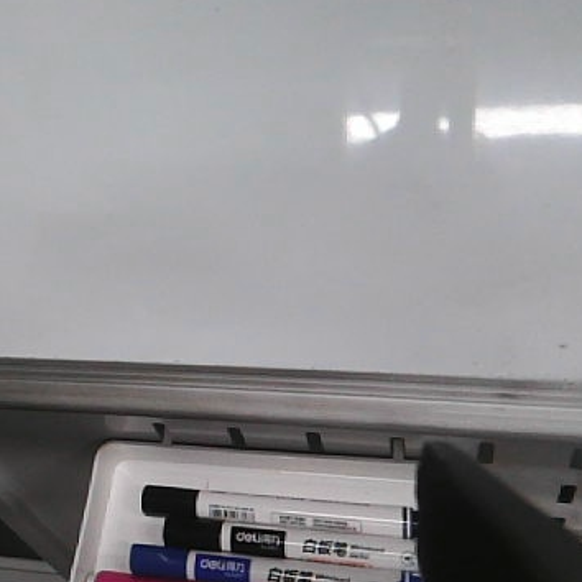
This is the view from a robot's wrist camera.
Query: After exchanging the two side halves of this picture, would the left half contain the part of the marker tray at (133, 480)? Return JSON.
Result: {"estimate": "no"}
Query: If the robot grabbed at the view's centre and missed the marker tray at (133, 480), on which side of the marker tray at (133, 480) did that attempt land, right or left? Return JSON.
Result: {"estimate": "right"}
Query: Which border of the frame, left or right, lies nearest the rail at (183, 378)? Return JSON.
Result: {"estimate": "left"}
